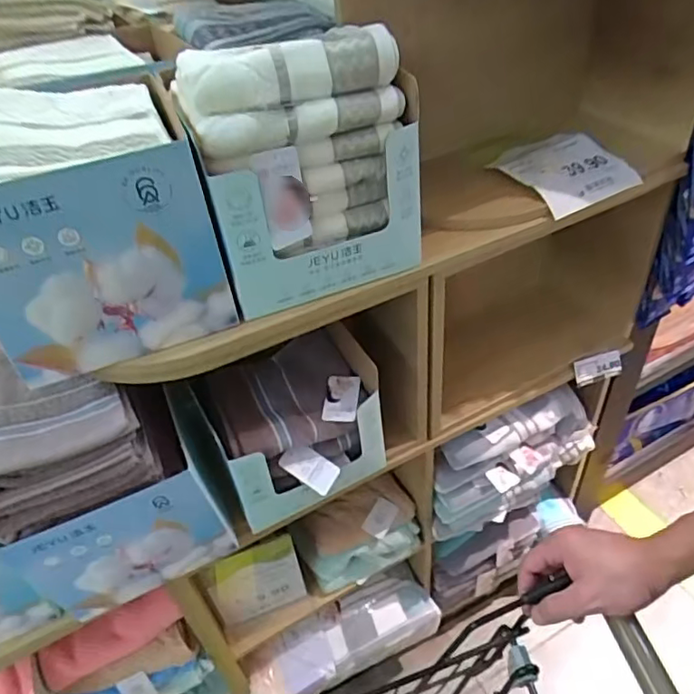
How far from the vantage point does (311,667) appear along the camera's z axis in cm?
107.7

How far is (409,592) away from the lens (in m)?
1.17

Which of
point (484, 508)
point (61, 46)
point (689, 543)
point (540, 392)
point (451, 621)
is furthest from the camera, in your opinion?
point (451, 621)

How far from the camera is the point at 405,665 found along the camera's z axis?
4.397 feet

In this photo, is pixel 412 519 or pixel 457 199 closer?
pixel 457 199

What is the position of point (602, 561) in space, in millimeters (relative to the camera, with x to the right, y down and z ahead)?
(226, 190, 509)

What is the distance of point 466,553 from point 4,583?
863mm

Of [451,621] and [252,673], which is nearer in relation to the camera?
[252,673]

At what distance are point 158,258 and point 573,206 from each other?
48.0 cm

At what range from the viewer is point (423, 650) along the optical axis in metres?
1.33

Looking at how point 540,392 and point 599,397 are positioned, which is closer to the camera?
point 540,392

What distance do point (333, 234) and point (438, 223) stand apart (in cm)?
16.7

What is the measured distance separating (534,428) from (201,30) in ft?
2.50

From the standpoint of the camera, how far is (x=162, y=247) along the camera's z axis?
0.49 metres

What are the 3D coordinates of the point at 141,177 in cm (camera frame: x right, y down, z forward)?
(-16.0, -13.3, 44.9)

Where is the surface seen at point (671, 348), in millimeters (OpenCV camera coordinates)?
(703, 3, 1245)

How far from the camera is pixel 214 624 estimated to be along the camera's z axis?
921mm

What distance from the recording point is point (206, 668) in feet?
3.03

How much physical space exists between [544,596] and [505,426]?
16.51 inches

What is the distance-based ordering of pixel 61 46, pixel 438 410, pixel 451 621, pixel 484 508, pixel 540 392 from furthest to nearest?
pixel 451 621, pixel 484 508, pixel 540 392, pixel 438 410, pixel 61 46

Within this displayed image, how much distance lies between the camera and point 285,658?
1077 mm

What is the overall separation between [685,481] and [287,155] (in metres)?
1.62

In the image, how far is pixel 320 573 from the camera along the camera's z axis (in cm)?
98.8
